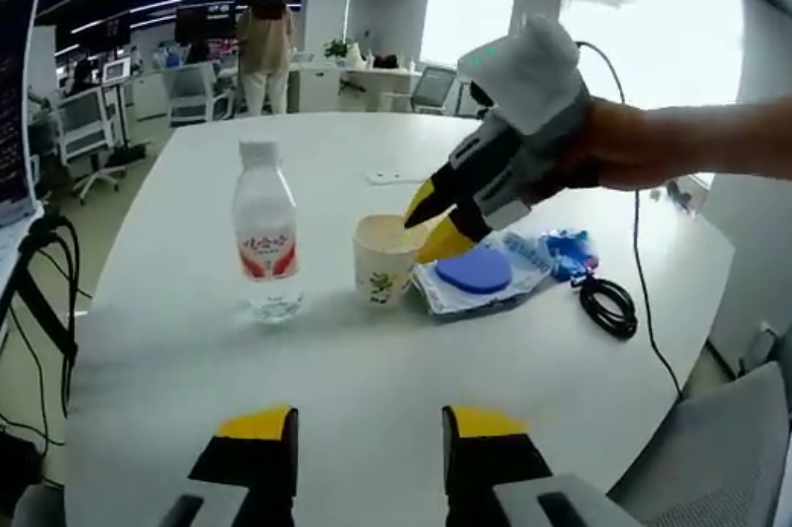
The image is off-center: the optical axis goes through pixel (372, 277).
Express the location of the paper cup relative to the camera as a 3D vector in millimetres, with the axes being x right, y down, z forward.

(11, -8, 282)

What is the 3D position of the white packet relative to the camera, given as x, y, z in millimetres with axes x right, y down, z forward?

(101, 31, 351)

